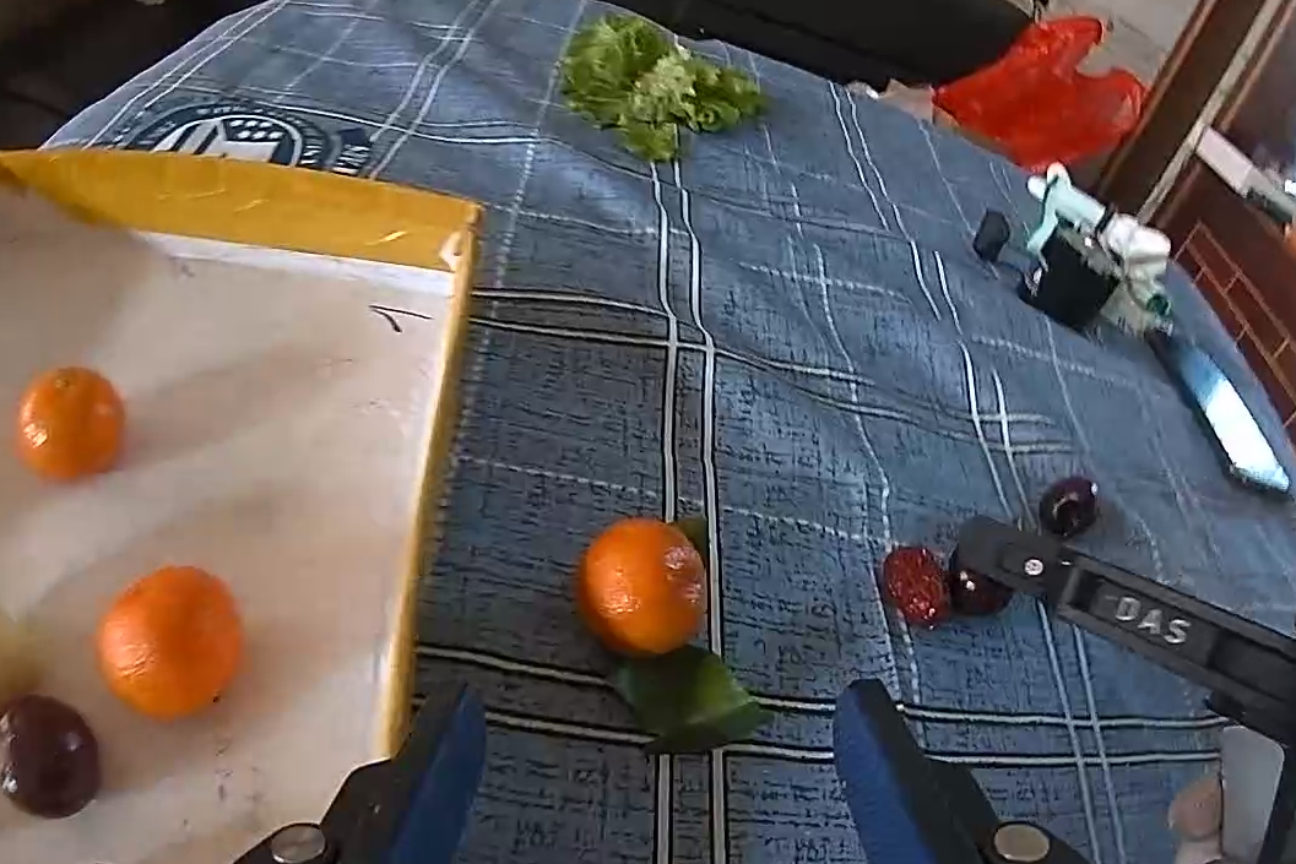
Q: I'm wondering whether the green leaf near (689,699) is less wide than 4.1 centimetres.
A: Yes
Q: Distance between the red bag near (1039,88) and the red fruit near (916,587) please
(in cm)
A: Roughly 114.7 centimetres.
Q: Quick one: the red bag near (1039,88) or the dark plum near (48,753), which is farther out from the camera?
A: The red bag is further.
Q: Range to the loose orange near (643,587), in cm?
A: Roughly 19.0 centimetres.
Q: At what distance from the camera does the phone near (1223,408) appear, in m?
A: Its depth is about 0.433 metres.
